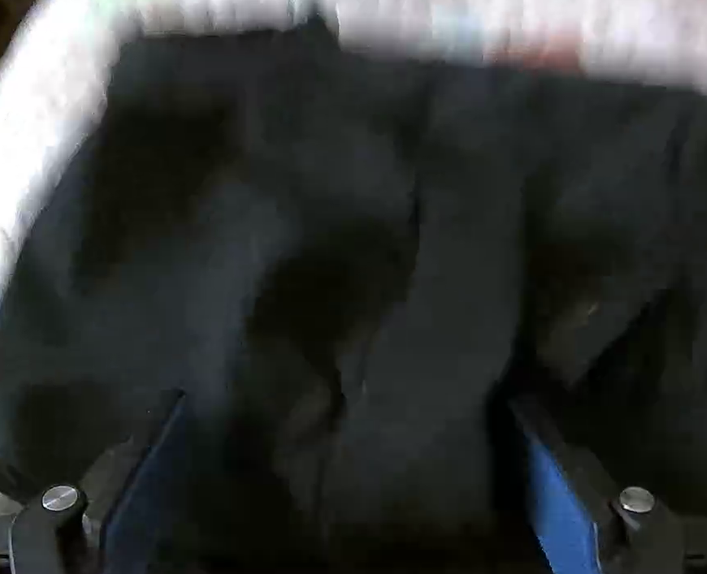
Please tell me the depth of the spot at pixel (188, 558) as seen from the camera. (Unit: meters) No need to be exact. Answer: 0.12 m
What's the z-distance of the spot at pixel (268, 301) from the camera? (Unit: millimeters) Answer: 131 mm
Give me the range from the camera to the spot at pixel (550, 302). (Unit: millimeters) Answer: 126 mm
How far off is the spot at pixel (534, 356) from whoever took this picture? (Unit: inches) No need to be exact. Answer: 5 in
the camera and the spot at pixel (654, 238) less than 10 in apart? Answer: yep
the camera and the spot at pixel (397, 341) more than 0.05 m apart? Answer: yep
